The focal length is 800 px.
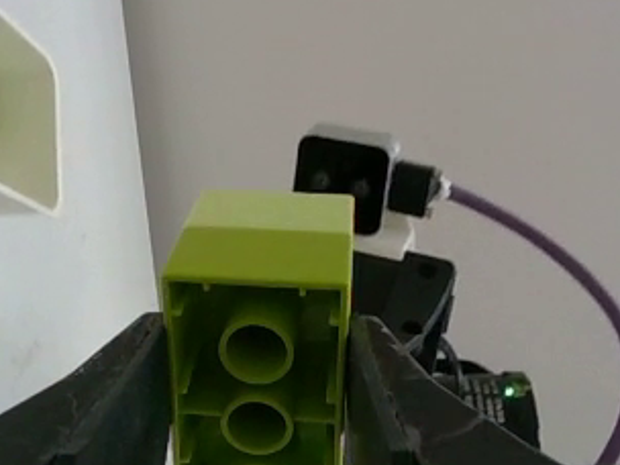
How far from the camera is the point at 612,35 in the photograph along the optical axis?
80.7cm

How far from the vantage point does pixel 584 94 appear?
0.810m

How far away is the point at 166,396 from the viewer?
5.26 inches

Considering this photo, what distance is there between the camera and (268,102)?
837 millimetres

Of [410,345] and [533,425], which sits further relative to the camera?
[533,425]

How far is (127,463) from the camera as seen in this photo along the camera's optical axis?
10.3 cm

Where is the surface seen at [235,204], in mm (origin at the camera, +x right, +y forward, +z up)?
(-15, 161, 6)

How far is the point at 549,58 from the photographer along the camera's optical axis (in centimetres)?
81.2

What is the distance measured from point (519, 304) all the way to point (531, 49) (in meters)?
0.259

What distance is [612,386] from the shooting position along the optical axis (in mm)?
806

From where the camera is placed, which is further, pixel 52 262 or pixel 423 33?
pixel 423 33

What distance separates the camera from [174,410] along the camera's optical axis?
14.1cm

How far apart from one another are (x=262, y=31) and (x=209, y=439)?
0.731 m

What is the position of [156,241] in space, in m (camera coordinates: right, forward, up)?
(-0.163, 0.842, -0.010)

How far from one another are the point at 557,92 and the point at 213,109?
13.97 inches

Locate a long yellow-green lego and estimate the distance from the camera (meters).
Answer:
[255, 394], 0.140 meters

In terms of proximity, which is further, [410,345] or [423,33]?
[423,33]

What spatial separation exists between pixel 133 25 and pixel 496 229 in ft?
1.421
